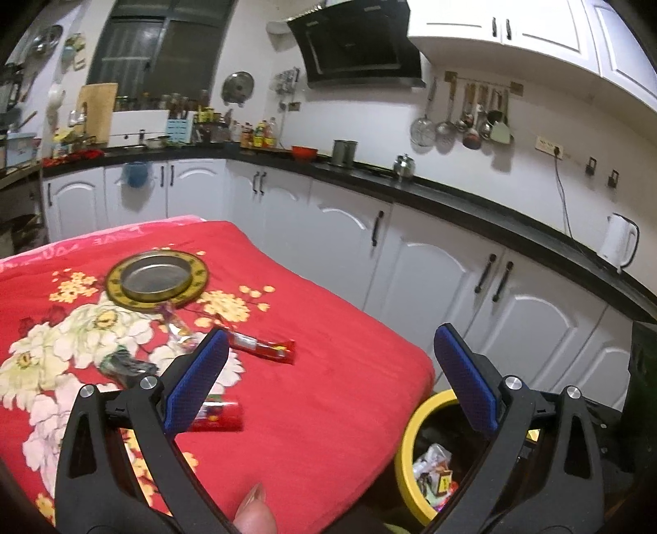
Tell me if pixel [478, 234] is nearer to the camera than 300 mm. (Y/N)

N

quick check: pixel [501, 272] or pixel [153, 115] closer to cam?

Pixel [501, 272] is in front.

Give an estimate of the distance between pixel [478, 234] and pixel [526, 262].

Straight line: 168 mm.

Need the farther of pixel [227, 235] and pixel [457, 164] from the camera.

Looks like pixel [457, 164].

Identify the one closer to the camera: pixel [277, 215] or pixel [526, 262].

It looks like pixel [526, 262] is nearer.

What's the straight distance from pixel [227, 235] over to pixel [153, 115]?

Best guess: 1707 mm.

